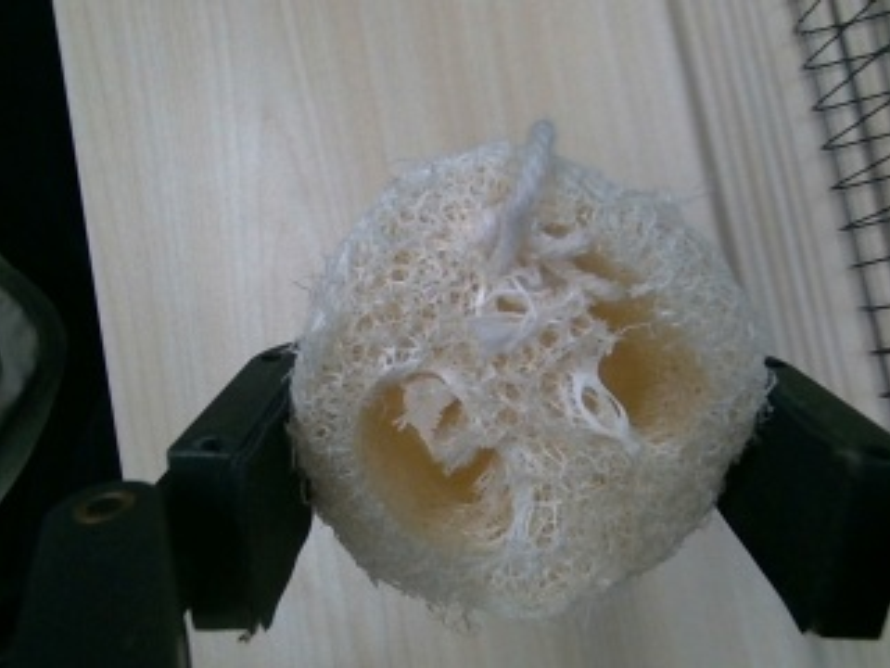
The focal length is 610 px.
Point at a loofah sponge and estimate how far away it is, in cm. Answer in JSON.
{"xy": [532, 377], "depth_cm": 6.7}
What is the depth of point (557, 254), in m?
0.07
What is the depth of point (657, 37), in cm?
19.9
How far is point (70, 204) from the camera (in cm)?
30.0
